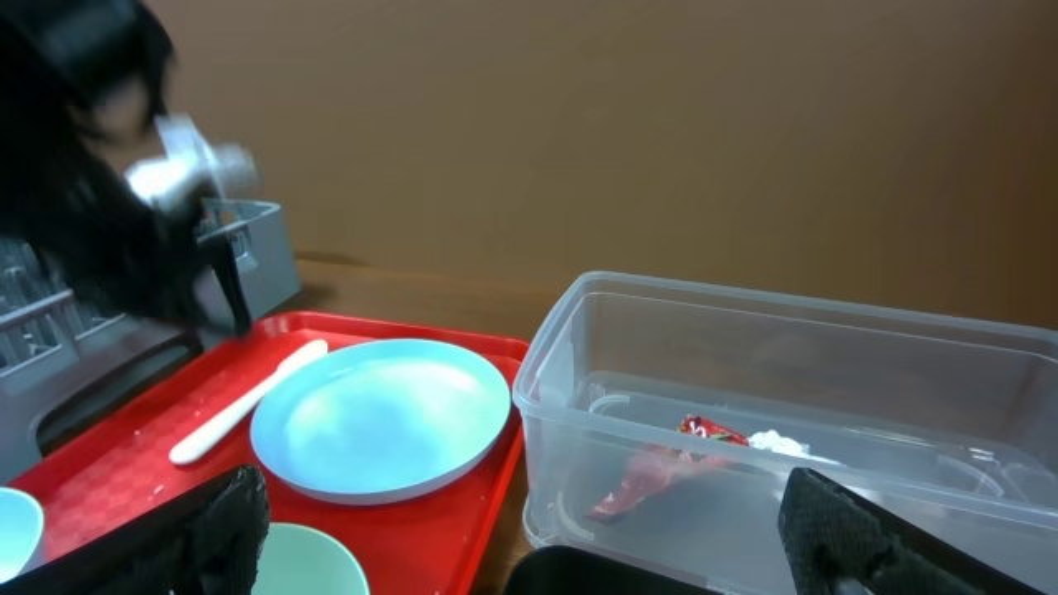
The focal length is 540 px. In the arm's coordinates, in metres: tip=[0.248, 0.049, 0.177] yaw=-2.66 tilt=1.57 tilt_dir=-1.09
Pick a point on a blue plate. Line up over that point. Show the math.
Blue plate: pixel (381, 422)
Going straight down, the gripper lands: below the picture
Error right in the picture: about -0.106 m
Error up in the picture: about 0.251 m
Picture right, in the arm's axes = (cos(yaw), sin(yaw)) = (cos(-2.66), sin(-2.66)) = (-0.886, -0.463)
Picture up, in the arm's axes = (-sin(yaw), cos(yaw)) = (0.463, -0.886)
Move = error right * picture right + error up * picture up = -0.106 * (-0.886, -0.463) + 0.251 * (0.463, -0.886) = (0.210, -0.173) m
Goal = tip + move = (0.248, 0.049) + (0.210, -0.173) = (0.458, -0.124) m
Distance to move = sqrt(0.210^2 + (-0.173)^2) = 0.272 m
Lined up before the move (within 0.02 m)? 0.272 >= 0.02, so no
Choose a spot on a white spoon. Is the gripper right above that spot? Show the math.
White spoon: pixel (200, 440)
Going straight down, the gripper lands: below the picture
Error right in the picture: about -0.225 m
Error up in the picture: about 0.223 m
Picture right, in the arm's axes = (cos(yaw), sin(yaw)) = (cos(-2.66), sin(-2.66)) = (-0.886, -0.463)
Picture up, in the arm's axes = (-sin(yaw), cos(yaw)) = (0.463, -0.886)
Move = error right * picture right + error up * picture up = -0.225 * (-0.886, -0.463) + 0.223 * (0.463, -0.886) = (0.303, -0.093) m
Goal = tip + move = (0.248, 0.049) + (0.303, -0.093) = (0.551, -0.044) m
Distance to move = sqrt(0.303^2 + (-0.093)^2) = 0.317 m
Lined up (within 0.02 m)? 0.317 >= 0.02, so no
